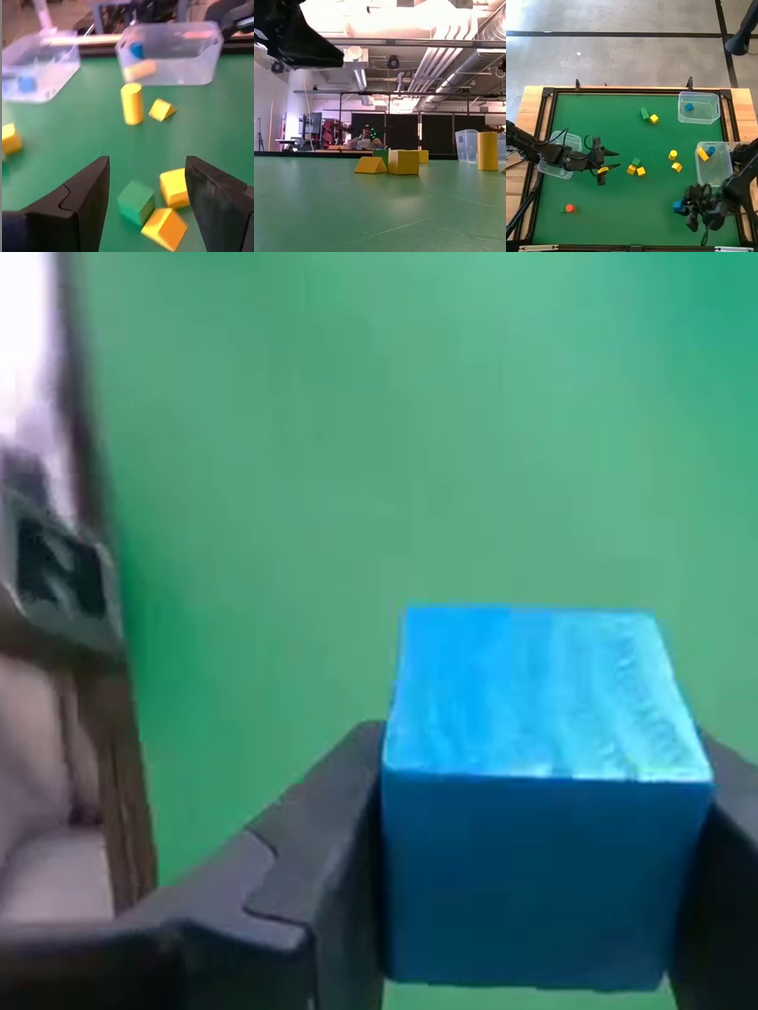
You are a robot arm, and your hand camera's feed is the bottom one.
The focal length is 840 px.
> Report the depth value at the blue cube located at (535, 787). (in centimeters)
7.5 centimeters
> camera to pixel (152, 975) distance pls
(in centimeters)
3.7 centimeters
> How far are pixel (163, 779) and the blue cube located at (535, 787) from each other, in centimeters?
21.5 centimeters
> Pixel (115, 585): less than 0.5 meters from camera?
yep
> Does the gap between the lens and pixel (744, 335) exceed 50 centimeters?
nope
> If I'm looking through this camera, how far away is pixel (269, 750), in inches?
10.1 inches
